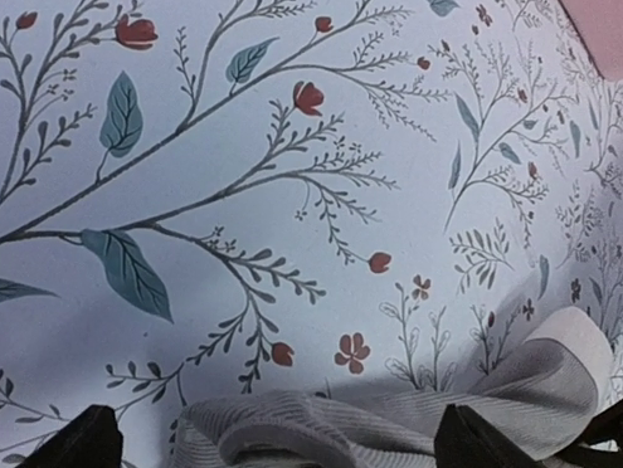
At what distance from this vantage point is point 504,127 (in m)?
0.239

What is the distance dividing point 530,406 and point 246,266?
14.7 cm

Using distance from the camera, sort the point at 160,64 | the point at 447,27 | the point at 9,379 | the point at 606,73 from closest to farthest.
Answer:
the point at 9,379, the point at 160,64, the point at 447,27, the point at 606,73

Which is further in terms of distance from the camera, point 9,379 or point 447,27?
point 447,27

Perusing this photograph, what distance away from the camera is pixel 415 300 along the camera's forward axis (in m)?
0.187

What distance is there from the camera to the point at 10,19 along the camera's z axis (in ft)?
0.374

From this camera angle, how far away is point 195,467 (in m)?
0.126

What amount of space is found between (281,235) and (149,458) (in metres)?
0.093

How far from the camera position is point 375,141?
7.33 inches

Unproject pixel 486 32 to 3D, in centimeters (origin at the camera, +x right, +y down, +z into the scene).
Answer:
(11.9, -13.2, 24.9)

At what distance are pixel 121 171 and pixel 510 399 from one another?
188mm

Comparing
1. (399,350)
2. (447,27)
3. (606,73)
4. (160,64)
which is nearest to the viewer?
(160,64)

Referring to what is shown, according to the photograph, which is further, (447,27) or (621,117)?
(621,117)

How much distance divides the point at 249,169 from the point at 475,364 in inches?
5.84

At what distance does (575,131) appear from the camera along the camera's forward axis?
0.972 feet

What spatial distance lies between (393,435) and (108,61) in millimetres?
166

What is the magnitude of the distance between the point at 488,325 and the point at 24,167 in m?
0.221

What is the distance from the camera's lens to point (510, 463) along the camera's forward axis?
6.8cm

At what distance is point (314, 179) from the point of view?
168 millimetres

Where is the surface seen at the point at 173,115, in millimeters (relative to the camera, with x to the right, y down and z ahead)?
(-49, -42, 142)

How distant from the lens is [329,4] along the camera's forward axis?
0.184 metres

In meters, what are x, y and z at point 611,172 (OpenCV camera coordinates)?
(0.277, -0.052, 0.328)

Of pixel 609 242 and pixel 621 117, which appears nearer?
pixel 609 242
